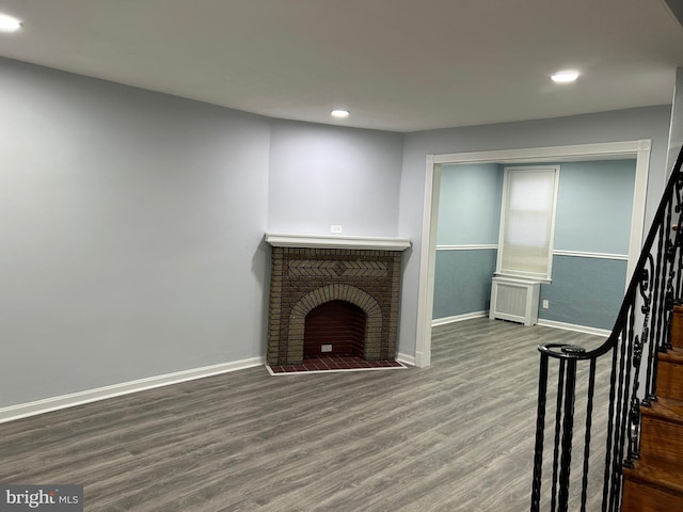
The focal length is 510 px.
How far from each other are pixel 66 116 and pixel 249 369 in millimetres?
2635

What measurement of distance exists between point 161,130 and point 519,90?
107 inches

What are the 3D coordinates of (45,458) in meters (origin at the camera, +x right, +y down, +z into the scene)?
(-1.75, 1.19, 3.01)

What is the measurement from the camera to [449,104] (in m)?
3.90

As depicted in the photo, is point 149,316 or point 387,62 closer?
point 387,62

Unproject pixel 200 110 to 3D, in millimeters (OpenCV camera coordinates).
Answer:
(-1195, -1231, 4305)

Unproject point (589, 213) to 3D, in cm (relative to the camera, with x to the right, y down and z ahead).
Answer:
(344, -59, 707)

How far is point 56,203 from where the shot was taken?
358 centimetres

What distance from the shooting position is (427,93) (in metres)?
3.61

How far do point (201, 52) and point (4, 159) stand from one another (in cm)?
156

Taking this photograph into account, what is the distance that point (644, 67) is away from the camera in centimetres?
284

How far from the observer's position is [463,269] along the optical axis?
752 centimetres

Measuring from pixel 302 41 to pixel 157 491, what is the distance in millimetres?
2503

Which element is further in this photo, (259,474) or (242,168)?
(242,168)

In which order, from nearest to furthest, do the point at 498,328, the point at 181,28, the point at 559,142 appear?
the point at 181,28
the point at 559,142
the point at 498,328

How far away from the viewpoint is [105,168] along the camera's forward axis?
3.80 metres

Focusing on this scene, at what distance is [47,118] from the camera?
11.5 feet

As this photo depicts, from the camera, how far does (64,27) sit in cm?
264

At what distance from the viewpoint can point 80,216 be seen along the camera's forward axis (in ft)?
12.2

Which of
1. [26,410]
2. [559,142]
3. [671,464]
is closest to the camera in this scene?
[671,464]

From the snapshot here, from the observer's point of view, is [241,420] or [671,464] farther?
[241,420]

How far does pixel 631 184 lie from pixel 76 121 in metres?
6.41

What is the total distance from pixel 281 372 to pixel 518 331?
12.5 feet
